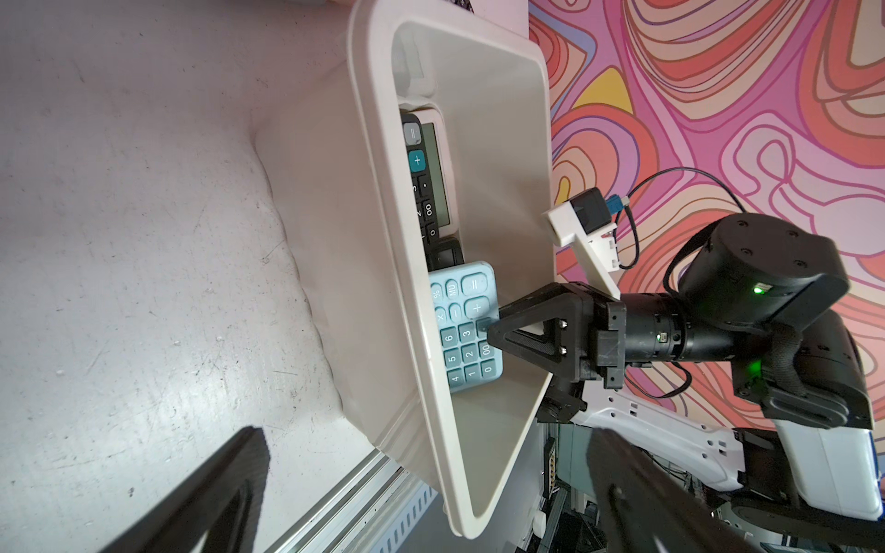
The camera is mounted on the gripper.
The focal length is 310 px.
How far forward of the tool tip is the light blue calculator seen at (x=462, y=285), along the tool axis?
A: 5.0 cm B: 15.1 cm C: 8.7 cm D: 26.2 cm

B

Should the end effector go left or right so it's aligned with the light blue calculator?
A: right B: left

A

